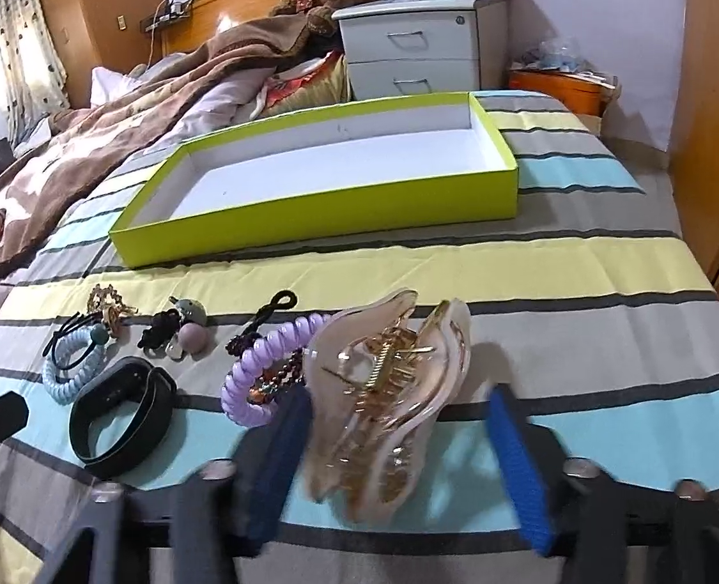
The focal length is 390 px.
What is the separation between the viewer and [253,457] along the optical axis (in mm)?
80

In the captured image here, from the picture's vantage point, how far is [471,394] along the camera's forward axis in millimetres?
146

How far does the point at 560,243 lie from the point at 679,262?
7.4 centimetres

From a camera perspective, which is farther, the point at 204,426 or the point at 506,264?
the point at 506,264

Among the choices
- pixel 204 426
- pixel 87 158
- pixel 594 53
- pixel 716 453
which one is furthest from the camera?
pixel 594 53

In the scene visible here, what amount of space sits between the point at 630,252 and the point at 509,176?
81mm

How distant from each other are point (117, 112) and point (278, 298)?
1.429 metres

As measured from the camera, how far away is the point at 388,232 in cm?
22.9

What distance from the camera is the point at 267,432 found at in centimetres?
9.0

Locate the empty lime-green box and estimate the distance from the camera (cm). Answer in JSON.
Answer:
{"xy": [321, 222], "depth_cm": 23.2}

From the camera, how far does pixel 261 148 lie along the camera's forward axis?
13.58 inches

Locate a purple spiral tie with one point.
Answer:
(270, 342)

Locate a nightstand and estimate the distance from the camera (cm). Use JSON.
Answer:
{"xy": [424, 51], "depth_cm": 87.6}

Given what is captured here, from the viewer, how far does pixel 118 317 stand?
220mm

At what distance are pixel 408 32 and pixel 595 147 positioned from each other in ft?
2.657

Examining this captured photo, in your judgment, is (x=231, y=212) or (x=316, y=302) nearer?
(x=316, y=302)

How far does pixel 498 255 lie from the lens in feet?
0.647

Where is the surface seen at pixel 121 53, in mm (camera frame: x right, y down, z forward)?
(-1355, -1304, 1591)

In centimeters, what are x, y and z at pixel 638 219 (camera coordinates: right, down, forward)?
(17.2, -4.6, 19.6)

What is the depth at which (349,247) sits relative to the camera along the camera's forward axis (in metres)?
0.226
